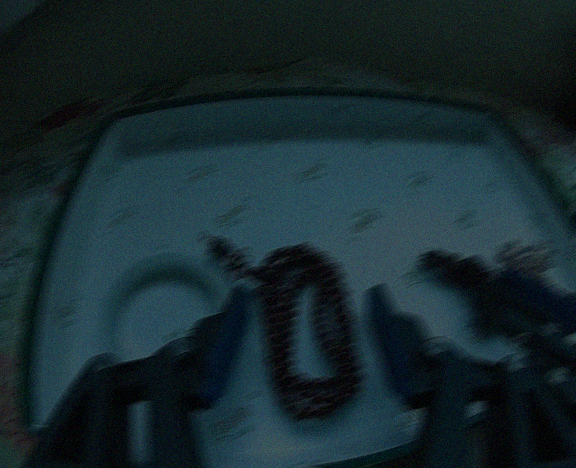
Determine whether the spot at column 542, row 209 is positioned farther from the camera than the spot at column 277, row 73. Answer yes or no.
no
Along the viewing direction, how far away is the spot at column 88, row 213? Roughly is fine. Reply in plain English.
The z-distance from the camera to the spot at column 88, row 213 is 15 cm.
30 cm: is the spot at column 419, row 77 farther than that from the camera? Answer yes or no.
yes
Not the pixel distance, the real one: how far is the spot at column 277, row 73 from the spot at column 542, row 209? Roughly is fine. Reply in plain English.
Straight-line distance, the spot at column 277, row 73 to the spot at column 542, row 209: 29 cm.
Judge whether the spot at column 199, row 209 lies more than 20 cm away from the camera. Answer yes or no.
no
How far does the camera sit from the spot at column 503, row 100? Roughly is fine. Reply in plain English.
In camera coordinates, the spot at column 503, row 100 has a depth of 34 cm.
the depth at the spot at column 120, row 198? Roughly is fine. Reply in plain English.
The scene depth at the spot at column 120, row 198 is 17 cm.
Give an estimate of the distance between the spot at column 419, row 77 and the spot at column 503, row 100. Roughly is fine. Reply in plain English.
The 3D distance between the spot at column 419, row 77 and the spot at column 503, row 100 comes to 16 cm.
